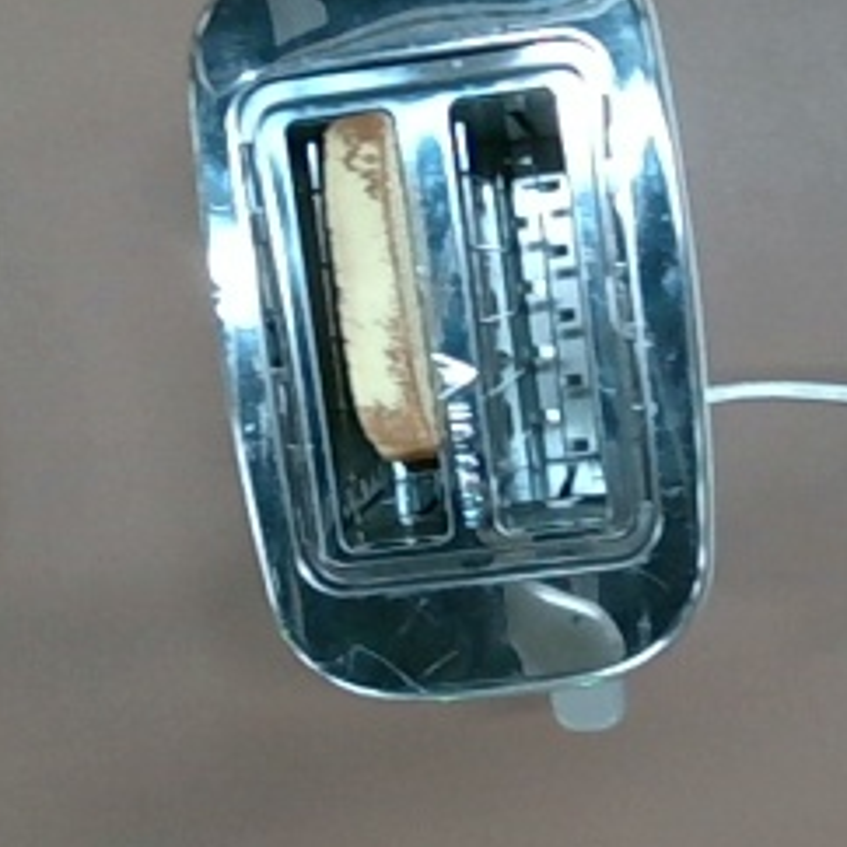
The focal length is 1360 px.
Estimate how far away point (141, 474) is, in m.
0.629
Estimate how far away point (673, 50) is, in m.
0.586
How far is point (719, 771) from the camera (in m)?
0.631
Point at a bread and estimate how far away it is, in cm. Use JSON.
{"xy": [372, 292], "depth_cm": 43.7}
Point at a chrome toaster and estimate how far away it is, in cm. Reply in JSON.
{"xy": [617, 334], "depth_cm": 43.6}
